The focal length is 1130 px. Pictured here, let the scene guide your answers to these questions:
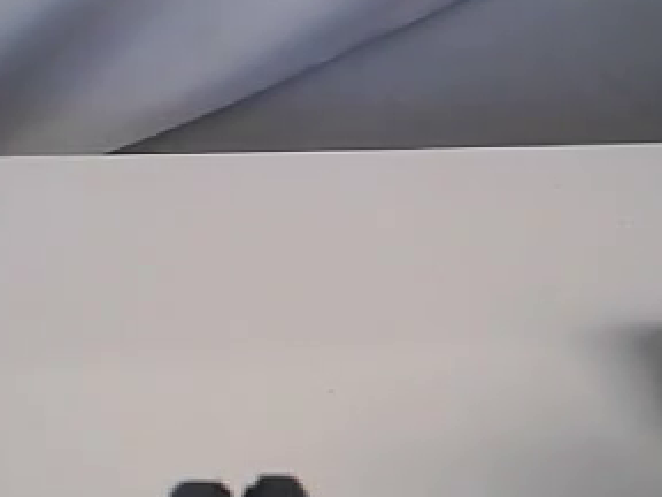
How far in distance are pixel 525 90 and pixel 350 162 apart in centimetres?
39.4

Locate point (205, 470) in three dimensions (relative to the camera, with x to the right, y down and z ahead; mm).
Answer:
(-48, 86, 430)

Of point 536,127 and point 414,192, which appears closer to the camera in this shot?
point 414,192

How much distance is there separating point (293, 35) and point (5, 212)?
16.53 inches

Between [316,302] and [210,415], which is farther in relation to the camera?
[316,302]

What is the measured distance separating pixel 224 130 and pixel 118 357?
538 millimetres

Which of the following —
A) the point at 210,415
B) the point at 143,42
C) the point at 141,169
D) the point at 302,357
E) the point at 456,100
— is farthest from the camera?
the point at 456,100

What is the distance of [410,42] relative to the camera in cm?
100.5

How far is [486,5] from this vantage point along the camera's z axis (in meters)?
1.003

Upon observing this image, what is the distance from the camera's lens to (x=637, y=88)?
42.04 inches

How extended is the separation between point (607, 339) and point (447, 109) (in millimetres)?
537

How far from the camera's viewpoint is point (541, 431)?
1.524ft

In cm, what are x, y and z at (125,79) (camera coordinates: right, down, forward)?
(-17.7, -14.6, 97.0)

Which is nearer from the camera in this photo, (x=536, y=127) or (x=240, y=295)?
(x=240, y=295)

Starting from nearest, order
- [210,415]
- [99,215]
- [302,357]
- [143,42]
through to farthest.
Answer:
[210,415] → [302,357] → [99,215] → [143,42]

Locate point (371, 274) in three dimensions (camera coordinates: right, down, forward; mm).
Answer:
(20, 13, 574)

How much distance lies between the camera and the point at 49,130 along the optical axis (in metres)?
0.978

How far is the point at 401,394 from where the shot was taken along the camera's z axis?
18.97 inches

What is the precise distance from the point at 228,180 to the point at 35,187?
114 mm

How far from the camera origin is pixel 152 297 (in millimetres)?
543

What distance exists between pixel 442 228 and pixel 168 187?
0.161 meters

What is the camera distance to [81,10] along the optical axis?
935mm

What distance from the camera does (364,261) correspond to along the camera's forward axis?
58.9cm
